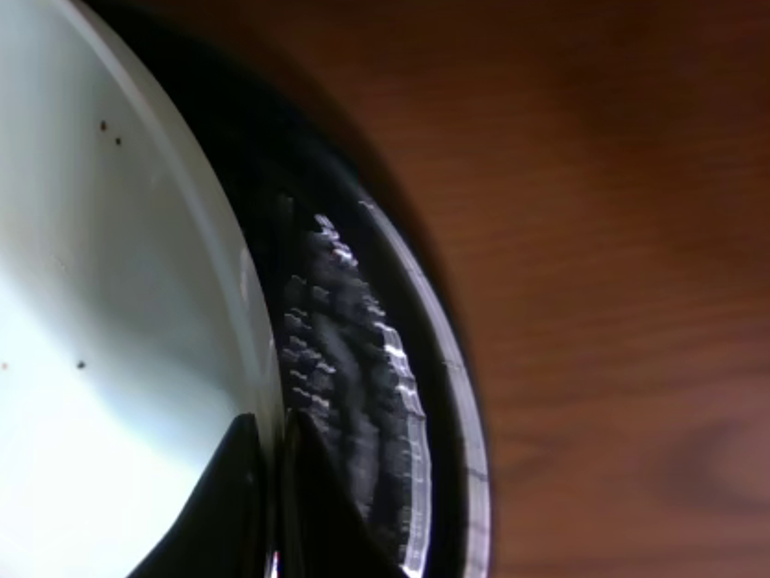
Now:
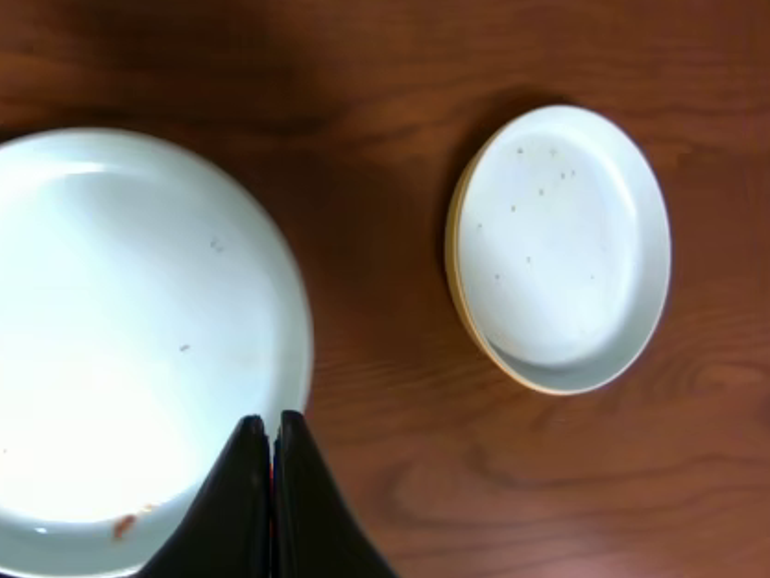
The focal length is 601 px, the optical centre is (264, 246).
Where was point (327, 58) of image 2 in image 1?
out of view
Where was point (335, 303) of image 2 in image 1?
[616, 174]
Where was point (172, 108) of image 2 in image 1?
out of view
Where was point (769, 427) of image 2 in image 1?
out of view
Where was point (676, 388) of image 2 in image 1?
out of view
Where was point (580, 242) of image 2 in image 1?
out of view
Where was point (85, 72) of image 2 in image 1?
out of view
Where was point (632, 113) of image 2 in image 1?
out of view
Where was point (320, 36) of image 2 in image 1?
out of view
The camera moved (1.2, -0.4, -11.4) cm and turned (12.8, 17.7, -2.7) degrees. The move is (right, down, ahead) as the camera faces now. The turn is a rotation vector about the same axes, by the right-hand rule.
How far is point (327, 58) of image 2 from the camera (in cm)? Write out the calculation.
Match in image 1: out of view, so can't triangulate
Depth ≈ 35.4 cm
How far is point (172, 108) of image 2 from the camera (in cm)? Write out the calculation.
Match in image 1: out of view, so can't triangulate
Depth ≈ 31.6 cm
